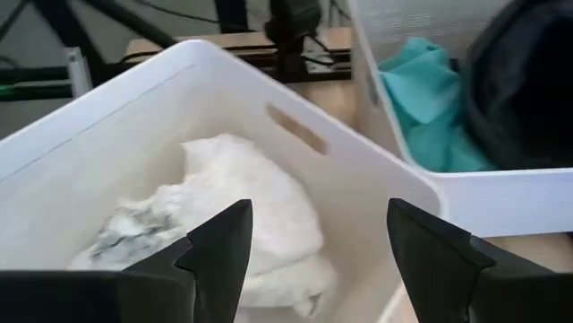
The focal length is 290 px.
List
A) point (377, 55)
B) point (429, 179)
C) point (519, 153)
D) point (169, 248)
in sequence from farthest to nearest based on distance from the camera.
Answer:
1. point (377, 55)
2. point (519, 153)
3. point (429, 179)
4. point (169, 248)

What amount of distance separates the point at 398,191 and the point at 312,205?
4.55 inches

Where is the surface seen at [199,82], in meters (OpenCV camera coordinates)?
(-0.110, -0.096, 0.347)

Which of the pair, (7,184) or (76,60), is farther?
(76,60)

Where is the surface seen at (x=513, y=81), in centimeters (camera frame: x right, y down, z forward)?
(23.9, -8.7, 30.8)

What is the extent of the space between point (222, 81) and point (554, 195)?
0.342m

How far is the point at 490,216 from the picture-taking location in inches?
11.49

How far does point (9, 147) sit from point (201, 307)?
287 mm

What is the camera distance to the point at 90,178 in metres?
0.308

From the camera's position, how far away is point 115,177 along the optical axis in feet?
1.080

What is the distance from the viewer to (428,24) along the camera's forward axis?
43.0 cm

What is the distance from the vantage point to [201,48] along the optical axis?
0.326 m

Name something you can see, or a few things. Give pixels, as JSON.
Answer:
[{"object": "white clothes", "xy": [242, 194]}]

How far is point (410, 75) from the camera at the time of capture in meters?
0.338

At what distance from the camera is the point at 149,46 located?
2.128ft

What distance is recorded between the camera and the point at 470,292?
0.063 m

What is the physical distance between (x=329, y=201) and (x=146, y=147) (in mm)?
221

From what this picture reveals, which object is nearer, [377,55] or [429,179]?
[429,179]
